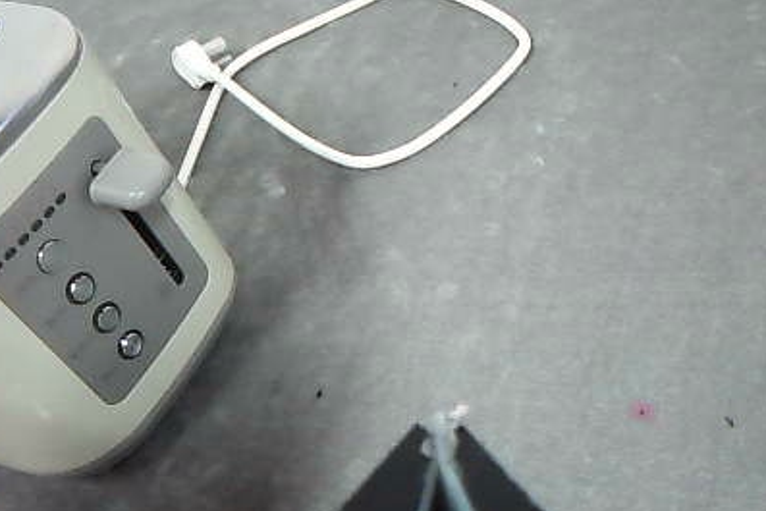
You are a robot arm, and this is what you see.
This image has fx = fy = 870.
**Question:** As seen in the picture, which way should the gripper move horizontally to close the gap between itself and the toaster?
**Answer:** left

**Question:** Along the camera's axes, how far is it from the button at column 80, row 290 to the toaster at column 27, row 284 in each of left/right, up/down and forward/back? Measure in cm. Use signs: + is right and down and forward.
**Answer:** -1.1, -0.3, -2.2

